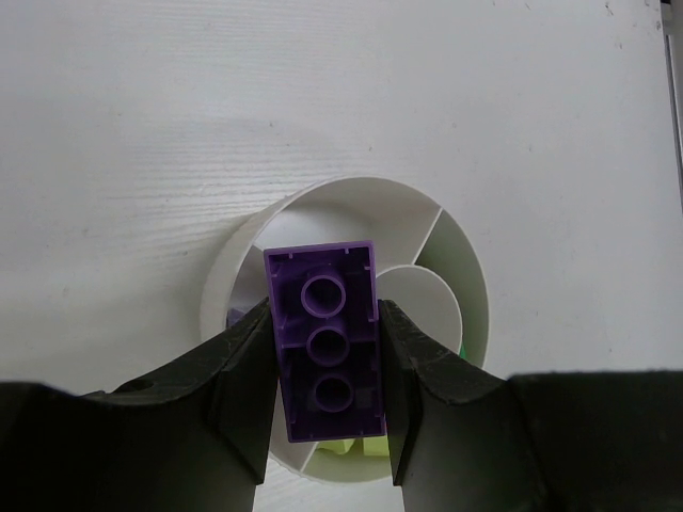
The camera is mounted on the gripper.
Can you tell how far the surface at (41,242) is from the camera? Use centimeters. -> I'd estimate 21.7 cm.
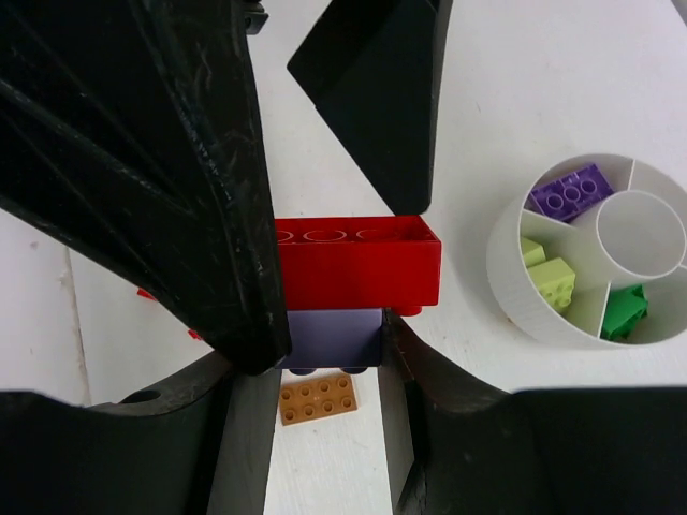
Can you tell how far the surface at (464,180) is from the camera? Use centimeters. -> I'd estimate 41.7 cm.
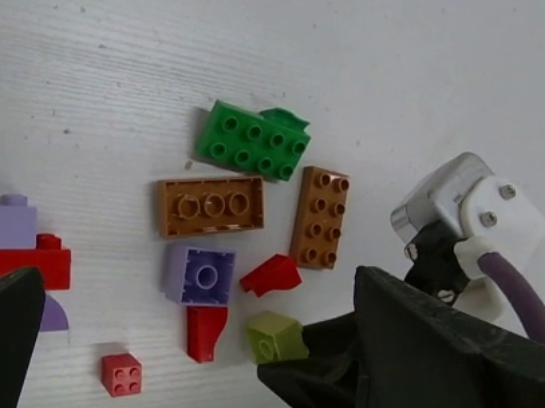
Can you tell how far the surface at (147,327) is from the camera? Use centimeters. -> I'd estimate 28.8 cm.
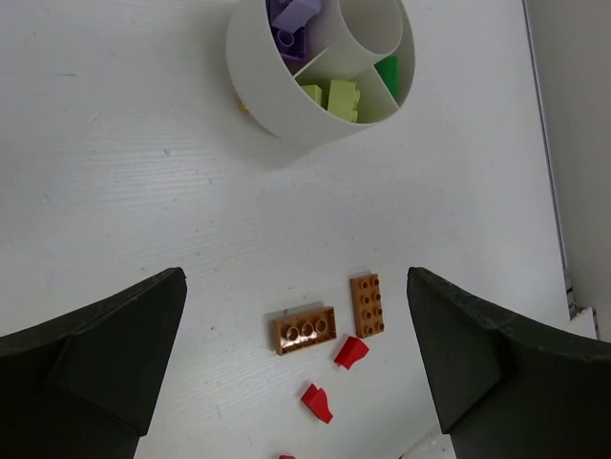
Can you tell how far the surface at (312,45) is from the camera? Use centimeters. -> I'd estimate 27.1 cm.
